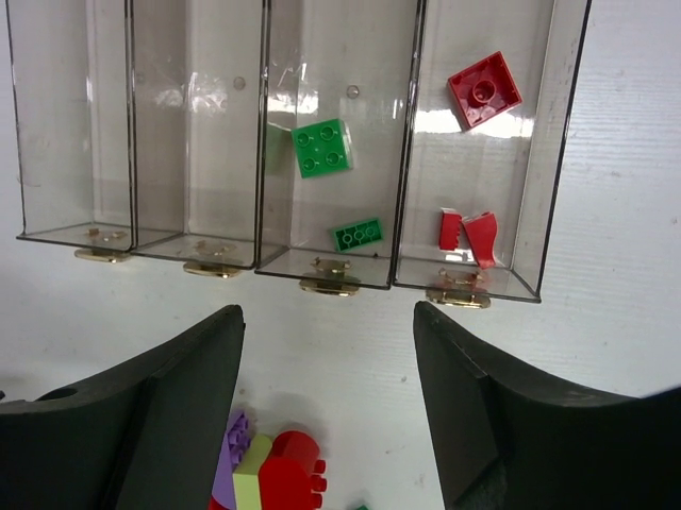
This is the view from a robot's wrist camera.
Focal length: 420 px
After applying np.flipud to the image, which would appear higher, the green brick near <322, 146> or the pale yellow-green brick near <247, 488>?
the pale yellow-green brick

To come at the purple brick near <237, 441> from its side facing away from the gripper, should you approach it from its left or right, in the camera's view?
left

